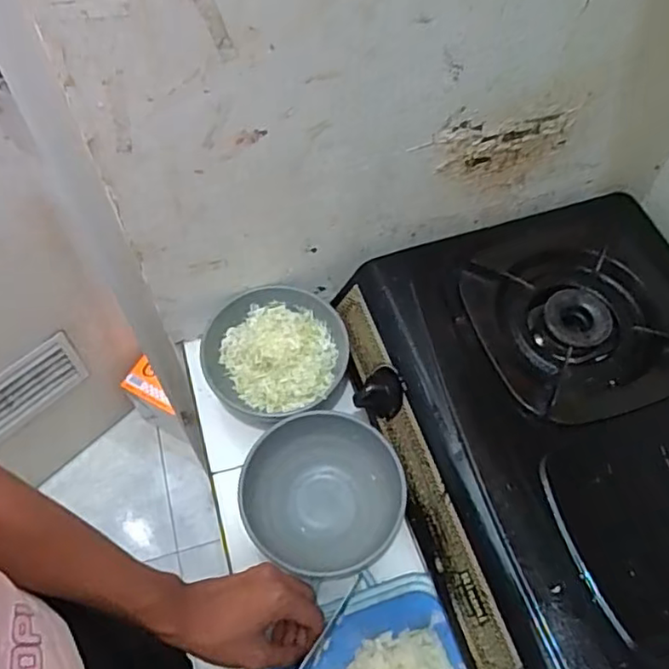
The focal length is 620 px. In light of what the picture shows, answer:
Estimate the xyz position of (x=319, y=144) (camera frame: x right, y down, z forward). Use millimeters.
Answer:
(-13, -171, 558)

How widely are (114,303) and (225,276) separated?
0.576 meters

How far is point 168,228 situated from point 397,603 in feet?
1.392

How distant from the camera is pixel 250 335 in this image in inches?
27.38

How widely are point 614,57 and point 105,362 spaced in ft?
3.646

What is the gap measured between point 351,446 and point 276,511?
0.104 metres

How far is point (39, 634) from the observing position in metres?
0.367

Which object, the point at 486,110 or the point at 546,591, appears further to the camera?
the point at 486,110

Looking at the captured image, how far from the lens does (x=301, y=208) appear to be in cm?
62.6

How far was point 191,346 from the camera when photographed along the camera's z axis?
76.8 centimetres

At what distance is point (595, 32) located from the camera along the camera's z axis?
54.6 centimetres

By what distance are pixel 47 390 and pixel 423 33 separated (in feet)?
3.621

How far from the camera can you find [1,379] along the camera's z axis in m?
1.192

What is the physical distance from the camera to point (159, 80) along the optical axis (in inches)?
18.27

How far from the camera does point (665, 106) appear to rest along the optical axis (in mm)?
667

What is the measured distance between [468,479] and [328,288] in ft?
0.980

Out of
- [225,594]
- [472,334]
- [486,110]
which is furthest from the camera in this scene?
[472,334]

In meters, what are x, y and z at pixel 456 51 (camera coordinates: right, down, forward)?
(0.102, -0.236, 0.519)

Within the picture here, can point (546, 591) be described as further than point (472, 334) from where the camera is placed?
No

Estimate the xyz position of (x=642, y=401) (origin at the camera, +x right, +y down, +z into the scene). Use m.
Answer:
(0.300, 0.065, 0.608)

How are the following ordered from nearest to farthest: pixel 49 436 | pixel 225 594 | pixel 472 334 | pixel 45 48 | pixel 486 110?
pixel 45 48, pixel 225 594, pixel 486 110, pixel 472 334, pixel 49 436

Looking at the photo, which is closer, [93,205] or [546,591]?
[546,591]

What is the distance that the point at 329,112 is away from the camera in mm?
532
